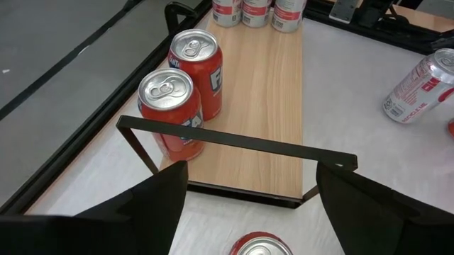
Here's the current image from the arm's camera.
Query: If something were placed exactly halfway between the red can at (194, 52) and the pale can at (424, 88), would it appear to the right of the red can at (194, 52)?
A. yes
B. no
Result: A
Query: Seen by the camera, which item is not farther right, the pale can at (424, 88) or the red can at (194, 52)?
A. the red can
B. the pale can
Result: A
